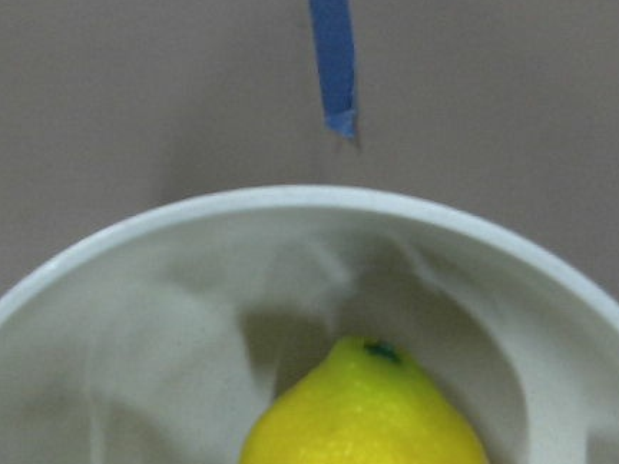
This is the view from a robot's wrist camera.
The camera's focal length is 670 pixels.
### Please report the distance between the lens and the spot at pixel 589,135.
0.168 m

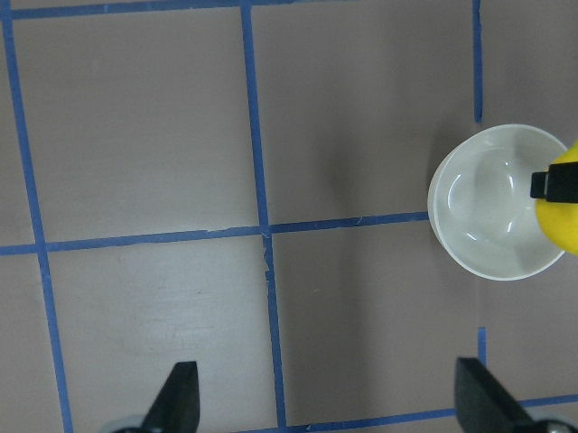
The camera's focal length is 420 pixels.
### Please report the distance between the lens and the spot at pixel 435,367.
0.496 m

